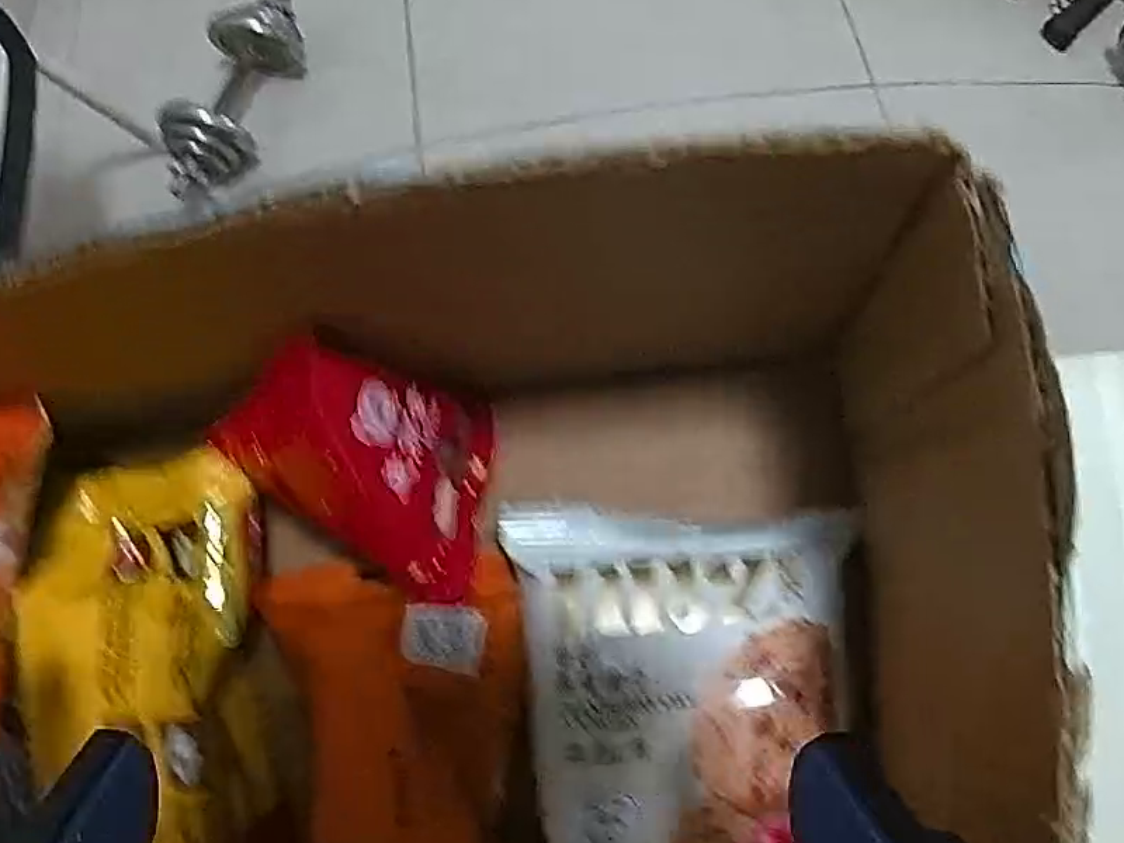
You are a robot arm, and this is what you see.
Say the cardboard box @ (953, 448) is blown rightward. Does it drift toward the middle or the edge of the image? the edge
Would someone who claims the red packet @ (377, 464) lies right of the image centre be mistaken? yes
